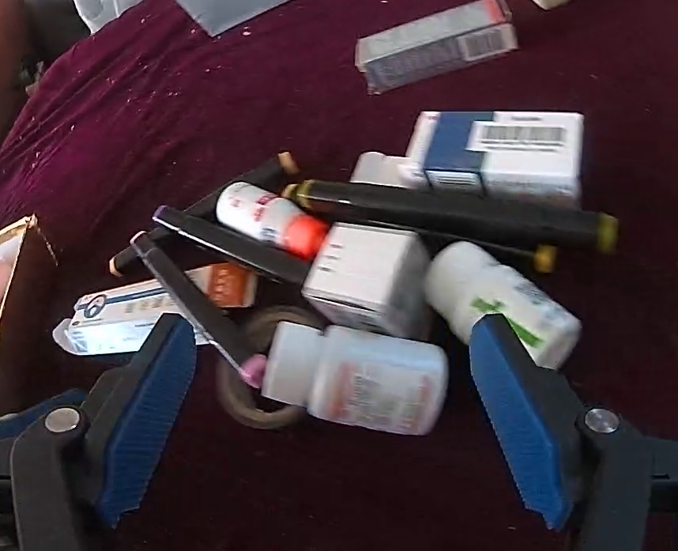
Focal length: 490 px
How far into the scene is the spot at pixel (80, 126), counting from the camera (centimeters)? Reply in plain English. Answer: The spot at pixel (80, 126) is at a depth of 47.9 cm.
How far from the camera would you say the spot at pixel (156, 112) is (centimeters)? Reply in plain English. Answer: Looking through the camera, the spot at pixel (156, 112) is about 40.6 cm away.
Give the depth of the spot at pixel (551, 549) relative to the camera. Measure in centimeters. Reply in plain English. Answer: The range from the camera to the spot at pixel (551, 549) is 14.1 cm.
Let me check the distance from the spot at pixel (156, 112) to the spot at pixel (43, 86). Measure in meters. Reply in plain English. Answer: Going straight from the spot at pixel (156, 112) to the spot at pixel (43, 86) covers 0.421 m.
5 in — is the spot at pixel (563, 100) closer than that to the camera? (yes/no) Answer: no
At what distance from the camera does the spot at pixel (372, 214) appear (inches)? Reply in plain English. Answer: The spot at pixel (372, 214) has a depth from the camera of 8.5 in.
